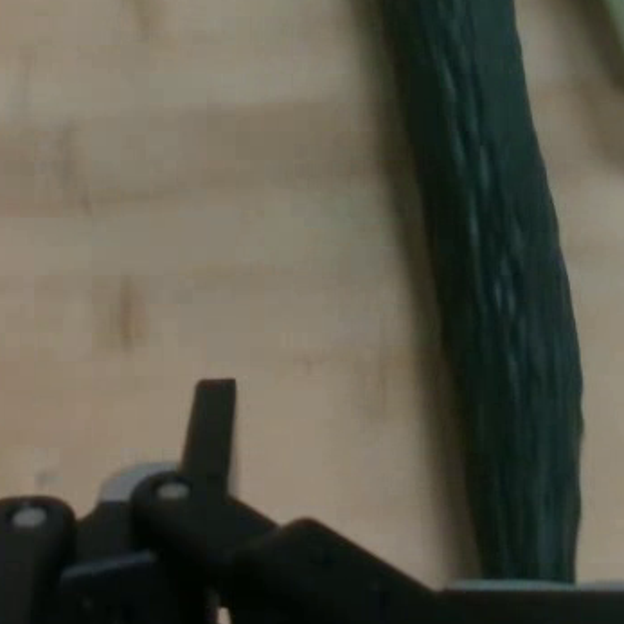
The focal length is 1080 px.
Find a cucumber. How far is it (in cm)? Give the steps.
Pixel: (511, 351)
Opposite edges: (422, 190), (544, 168)
Span in the image = √((544 − 422)² + (190 − 168)²) = 124 px
Physical span ≈ 3.3 cm
Distance from the camera = focal length × physical span ÷ span in the image = 1080 × 3.3 ÷ 124 = 28.7 cm
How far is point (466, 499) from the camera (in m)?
0.304
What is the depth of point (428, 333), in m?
0.313
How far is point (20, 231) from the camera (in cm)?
32.8
